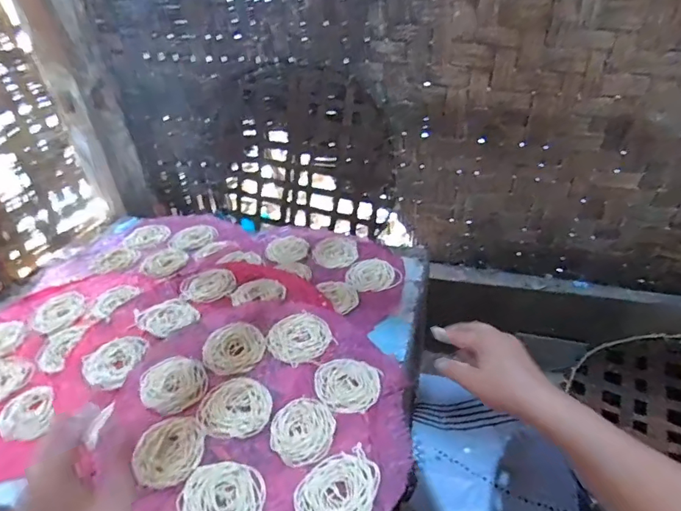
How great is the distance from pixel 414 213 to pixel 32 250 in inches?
30.77

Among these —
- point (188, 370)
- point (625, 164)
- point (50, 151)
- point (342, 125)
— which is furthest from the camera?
point (50, 151)

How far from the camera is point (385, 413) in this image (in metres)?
0.52

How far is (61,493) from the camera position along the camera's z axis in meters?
0.34

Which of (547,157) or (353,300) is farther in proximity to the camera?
(547,157)

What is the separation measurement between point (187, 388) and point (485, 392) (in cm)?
34.0

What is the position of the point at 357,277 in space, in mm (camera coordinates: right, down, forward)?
(26, 34, 722)

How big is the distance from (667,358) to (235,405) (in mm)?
536

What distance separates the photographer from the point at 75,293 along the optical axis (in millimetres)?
719

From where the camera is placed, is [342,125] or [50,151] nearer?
[342,125]

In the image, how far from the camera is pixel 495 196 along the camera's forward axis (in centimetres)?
87.3

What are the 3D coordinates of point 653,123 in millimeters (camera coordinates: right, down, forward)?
(458, -193, 687)

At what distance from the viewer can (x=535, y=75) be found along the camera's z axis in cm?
74.2

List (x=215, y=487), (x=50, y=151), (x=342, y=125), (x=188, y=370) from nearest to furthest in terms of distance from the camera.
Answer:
1. (x=215, y=487)
2. (x=188, y=370)
3. (x=342, y=125)
4. (x=50, y=151)

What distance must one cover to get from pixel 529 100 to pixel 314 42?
378 mm

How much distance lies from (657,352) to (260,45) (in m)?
0.79

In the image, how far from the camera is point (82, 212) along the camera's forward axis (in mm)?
1076

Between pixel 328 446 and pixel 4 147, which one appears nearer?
pixel 328 446

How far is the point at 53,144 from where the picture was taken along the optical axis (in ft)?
3.23

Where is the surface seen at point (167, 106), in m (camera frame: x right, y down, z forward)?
(-0.362, -0.312, 0.989)

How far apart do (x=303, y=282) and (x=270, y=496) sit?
325 millimetres

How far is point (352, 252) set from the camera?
0.77 metres

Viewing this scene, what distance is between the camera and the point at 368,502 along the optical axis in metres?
0.43
